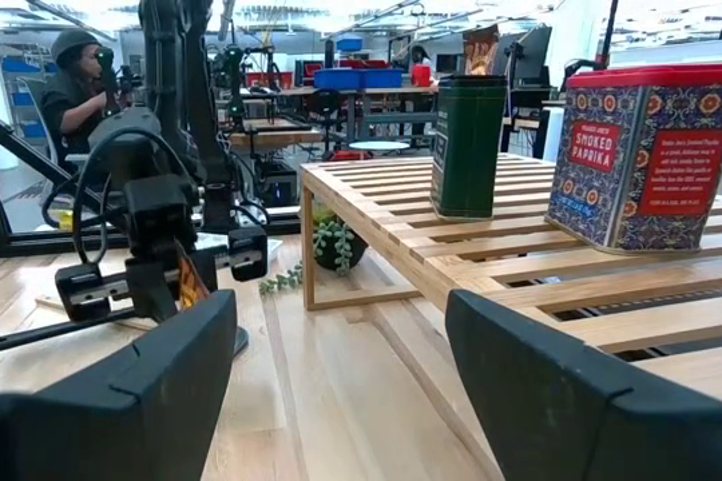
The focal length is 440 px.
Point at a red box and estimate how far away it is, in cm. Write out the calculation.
Location: (638, 154)
Edge pixels: (637, 67), (637, 251)
Apparent size = 251 - 67 = 184 px
Actual size ≈ 8.3 cm
Distance from the camera = focal length * actual size / apparent size = 440 * 8.3 / 184 = 19.8 cm
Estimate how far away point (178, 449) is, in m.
0.071
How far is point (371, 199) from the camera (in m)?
0.315
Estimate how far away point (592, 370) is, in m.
0.066
